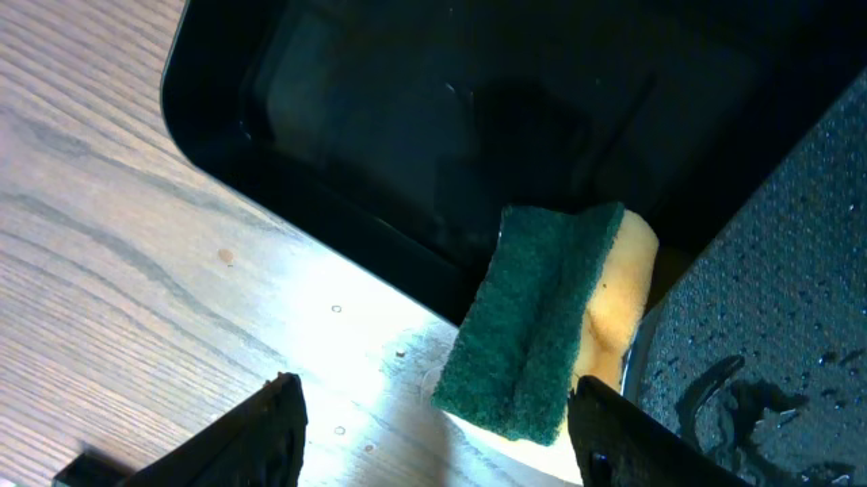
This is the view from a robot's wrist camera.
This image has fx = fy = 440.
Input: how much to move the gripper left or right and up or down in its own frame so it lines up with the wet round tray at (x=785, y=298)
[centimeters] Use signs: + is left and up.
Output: -14.6, -2.8
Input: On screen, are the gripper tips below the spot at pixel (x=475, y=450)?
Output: no
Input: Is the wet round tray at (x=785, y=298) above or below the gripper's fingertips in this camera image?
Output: above
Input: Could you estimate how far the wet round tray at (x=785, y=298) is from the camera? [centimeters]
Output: 18.2
